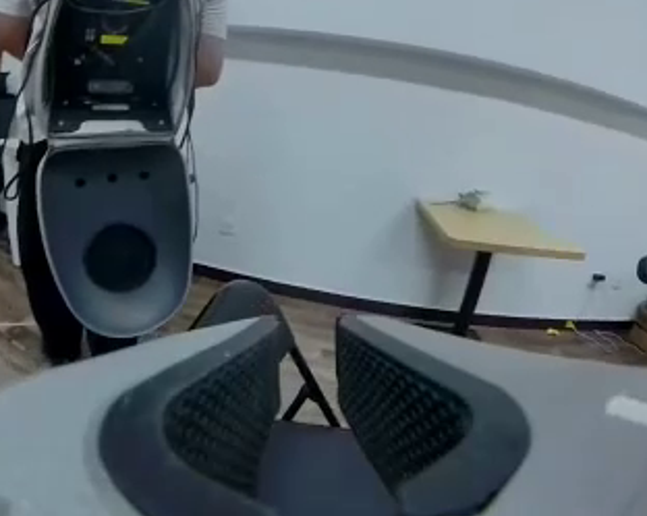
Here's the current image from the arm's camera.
Prompt: Which is at a greater distance from the camera, pixel (x=533, y=19) or pixel (x=521, y=272)?
A. pixel (x=521, y=272)
B. pixel (x=533, y=19)
Response: A.

Prompt: What distance is pixel (x=374, y=260) from the camera at?
A. 0.49 metres
B. 1.83 metres
C. 0.95 metres
D. 3.53 metres
Response: B.

Prompt: How far does pixel (x=415, y=104) lie from the point of view of this shot?
A. 7.07 metres
B. 1.47 metres
C. 3.22 metres
Response: B.

Prompt: Q: distance between pixel (x=469, y=73) and pixel (x=533, y=19)?
A. 0.22 metres
B. 0.46 metres
C. 0.32 metres
Response: B.

Prompt: If I'm looking through this camera, how far away is pixel (x=509, y=311)?
A. 1.91 metres
B. 1.02 metres
Response: A.

